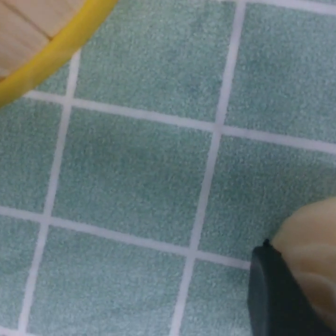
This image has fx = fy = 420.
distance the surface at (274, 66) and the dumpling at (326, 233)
50 millimetres
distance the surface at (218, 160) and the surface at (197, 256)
30 millimetres
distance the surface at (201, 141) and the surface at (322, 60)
41 millimetres
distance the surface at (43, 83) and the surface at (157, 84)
36 millimetres
